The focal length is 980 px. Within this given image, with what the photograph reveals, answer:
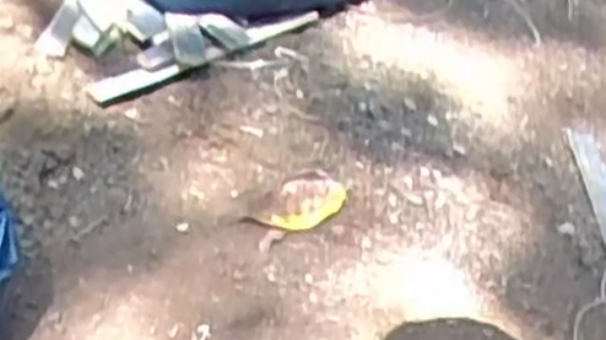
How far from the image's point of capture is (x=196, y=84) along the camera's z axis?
0.974m

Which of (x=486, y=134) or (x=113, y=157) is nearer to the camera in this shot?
(x=113, y=157)

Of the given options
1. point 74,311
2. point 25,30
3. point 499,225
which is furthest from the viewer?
point 25,30

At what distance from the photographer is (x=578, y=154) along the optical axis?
103.9 cm

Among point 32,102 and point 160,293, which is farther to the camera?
point 32,102

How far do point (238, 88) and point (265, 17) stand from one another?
0.345 feet

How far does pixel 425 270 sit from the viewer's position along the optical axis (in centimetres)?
83.9

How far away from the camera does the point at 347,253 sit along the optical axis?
0.841 metres

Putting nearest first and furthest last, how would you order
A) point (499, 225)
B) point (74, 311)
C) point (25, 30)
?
point (74, 311)
point (499, 225)
point (25, 30)

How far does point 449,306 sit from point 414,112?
25.3cm

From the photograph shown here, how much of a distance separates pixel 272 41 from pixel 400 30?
17.3cm

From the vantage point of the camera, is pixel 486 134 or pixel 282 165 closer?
pixel 282 165

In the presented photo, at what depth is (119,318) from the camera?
75.9cm

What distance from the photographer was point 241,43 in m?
0.992

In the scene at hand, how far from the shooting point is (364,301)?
797mm

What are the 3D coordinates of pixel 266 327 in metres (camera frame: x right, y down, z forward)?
(-0.028, 0.122, 0.764)

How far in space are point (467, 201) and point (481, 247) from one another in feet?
0.187

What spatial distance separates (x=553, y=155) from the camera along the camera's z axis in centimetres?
101.2

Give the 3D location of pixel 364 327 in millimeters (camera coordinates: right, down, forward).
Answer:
(49, 125, 780)

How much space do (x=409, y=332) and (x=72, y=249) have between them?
0.938 ft

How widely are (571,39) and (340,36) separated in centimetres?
37.6

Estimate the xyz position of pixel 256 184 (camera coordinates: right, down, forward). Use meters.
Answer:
(-0.041, 0.013, 0.887)

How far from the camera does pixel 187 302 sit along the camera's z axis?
776mm
